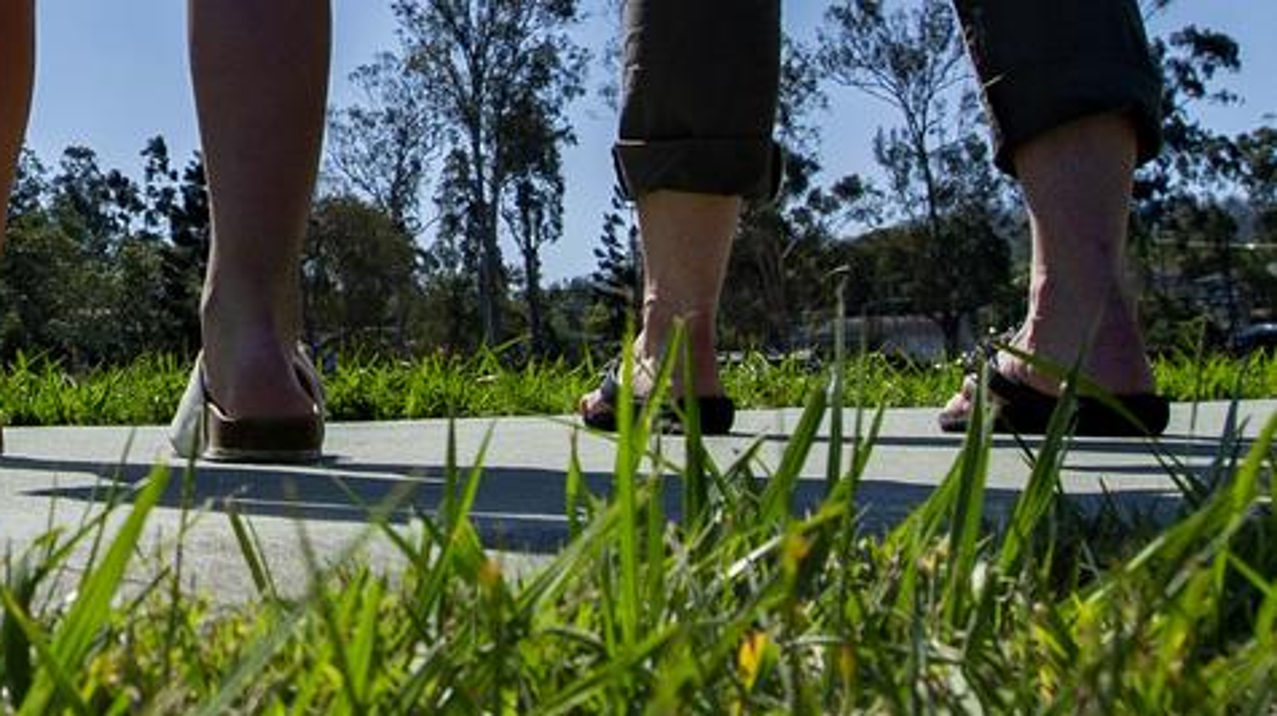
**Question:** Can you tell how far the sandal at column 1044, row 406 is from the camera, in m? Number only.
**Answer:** 2.010

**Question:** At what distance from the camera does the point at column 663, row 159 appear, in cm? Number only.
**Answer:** 221.1

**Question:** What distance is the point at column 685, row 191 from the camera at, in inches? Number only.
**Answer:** 87.4

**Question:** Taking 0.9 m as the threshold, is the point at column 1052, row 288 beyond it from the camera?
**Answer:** Yes.

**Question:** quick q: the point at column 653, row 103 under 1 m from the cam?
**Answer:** No.

